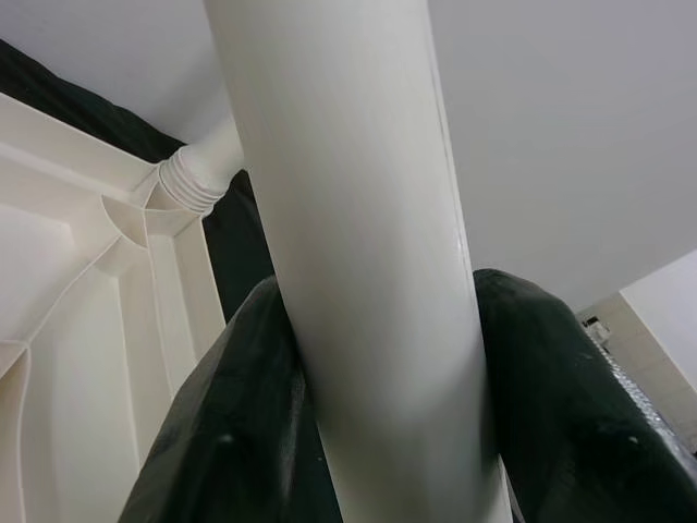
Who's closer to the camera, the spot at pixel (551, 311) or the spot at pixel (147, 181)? the spot at pixel (551, 311)
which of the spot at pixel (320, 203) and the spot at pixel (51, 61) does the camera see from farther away the spot at pixel (51, 61)
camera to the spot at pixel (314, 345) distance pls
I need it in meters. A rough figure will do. 0.07 m
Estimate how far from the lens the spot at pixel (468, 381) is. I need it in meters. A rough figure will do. 0.07 m
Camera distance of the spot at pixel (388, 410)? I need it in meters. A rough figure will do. 0.07 m
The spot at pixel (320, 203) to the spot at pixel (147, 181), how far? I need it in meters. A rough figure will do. 0.34 m
